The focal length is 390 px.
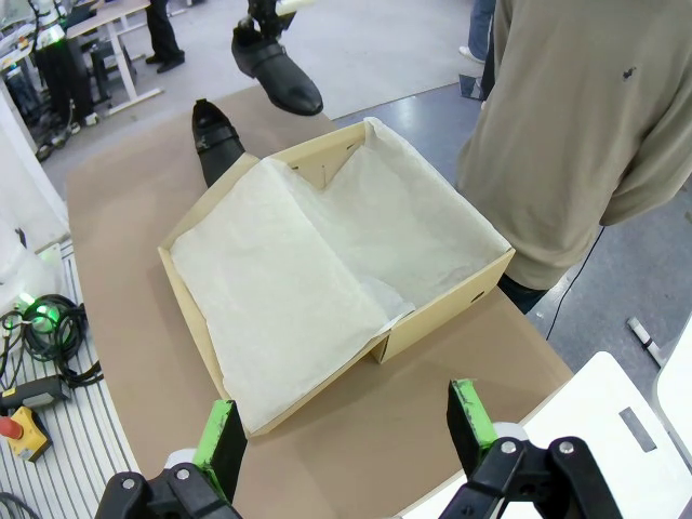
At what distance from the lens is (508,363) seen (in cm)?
50.1

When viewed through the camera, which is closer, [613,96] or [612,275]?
[613,96]

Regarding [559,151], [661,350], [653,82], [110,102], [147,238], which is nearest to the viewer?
[653,82]

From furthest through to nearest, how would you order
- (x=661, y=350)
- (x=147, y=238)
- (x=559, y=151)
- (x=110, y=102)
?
(x=110, y=102)
(x=661, y=350)
(x=147, y=238)
(x=559, y=151)

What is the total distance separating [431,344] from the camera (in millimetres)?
534

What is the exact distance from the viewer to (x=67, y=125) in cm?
206.4

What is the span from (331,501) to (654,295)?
1.493 meters

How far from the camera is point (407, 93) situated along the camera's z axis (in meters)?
2.096

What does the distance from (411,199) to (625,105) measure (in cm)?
32.5

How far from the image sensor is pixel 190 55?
8.166 ft

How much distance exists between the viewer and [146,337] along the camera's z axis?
565 millimetres

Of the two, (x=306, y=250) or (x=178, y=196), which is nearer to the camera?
(x=306, y=250)

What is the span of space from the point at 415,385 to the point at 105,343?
0.494 metres

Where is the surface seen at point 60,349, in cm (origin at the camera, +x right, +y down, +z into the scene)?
(-54.3, 15.1, 61.9)

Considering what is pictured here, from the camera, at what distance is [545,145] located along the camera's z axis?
44.9cm

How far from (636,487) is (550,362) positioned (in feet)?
0.744

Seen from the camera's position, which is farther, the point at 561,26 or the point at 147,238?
the point at 147,238

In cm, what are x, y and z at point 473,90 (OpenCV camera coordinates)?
(80.1, -109.6, 212.1)

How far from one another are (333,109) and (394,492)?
198.9 cm

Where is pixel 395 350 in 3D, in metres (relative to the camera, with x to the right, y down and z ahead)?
(0.073, 0.105, 0.516)

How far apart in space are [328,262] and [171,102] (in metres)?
2.226

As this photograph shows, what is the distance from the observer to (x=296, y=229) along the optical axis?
0.484m

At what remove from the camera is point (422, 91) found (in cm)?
211.6
